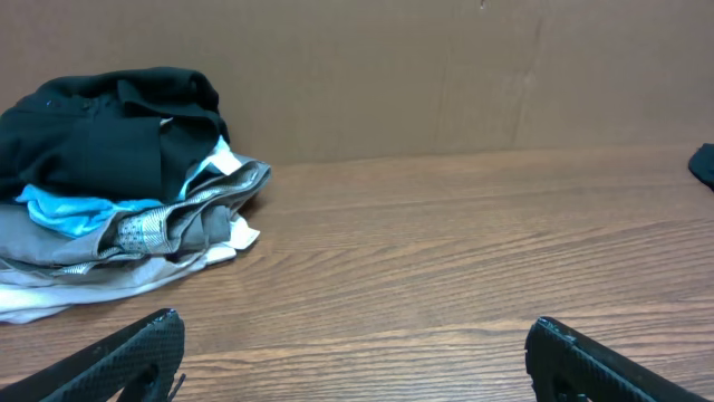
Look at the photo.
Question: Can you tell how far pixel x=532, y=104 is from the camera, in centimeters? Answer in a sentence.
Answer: Along the camera's viewing axis, pixel x=532, y=104 is 61.8 centimeters out.

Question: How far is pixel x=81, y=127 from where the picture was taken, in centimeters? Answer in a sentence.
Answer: Looking through the camera, pixel x=81, y=127 is about 31.6 centimeters away.

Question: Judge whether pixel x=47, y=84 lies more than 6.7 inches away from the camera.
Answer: yes

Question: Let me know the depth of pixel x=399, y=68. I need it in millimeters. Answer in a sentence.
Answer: Pixel x=399, y=68 has a depth from the camera of 553 millimeters.

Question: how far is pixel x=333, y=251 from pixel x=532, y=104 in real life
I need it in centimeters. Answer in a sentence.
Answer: Measured in 3D, the distance from pixel x=532, y=104 to pixel x=333, y=251 is 45.0 centimeters.

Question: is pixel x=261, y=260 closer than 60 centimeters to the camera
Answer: yes

